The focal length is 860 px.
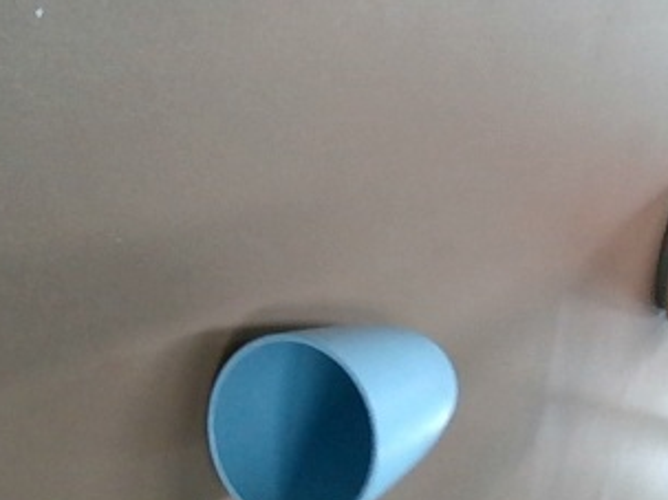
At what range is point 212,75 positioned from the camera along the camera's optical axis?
1.003 ft

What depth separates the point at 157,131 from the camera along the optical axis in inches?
11.53

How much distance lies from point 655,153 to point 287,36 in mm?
532

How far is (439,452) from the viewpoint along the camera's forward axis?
20.78 inches

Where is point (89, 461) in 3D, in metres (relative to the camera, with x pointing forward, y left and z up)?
(0.303, 0.083, -0.073)

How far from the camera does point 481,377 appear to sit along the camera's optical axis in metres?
0.558

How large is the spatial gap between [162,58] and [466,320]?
0.289 m

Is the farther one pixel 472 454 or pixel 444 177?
pixel 472 454

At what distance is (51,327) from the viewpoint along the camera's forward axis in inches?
10.96

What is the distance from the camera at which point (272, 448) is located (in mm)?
354

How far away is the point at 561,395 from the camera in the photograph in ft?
2.285

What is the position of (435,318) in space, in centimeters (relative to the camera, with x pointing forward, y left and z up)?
(48.5, -5.9, -3.9)

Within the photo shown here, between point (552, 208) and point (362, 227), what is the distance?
0.232 meters

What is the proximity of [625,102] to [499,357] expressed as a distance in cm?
24.0

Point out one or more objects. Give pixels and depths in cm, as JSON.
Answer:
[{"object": "cup", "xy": [327, 426], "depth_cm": 37.8}]

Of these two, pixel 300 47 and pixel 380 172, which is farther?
pixel 380 172

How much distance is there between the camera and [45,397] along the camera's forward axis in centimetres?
28.2
